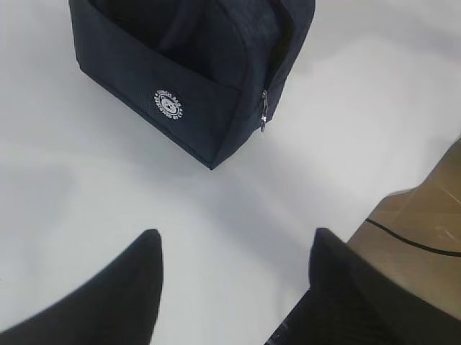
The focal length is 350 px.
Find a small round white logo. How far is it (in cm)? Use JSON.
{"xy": [168, 104], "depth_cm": 35.5}
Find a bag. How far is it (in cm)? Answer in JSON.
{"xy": [200, 66], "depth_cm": 30.2}
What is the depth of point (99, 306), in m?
0.074
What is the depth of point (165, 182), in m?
0.396
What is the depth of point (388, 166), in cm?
44.6
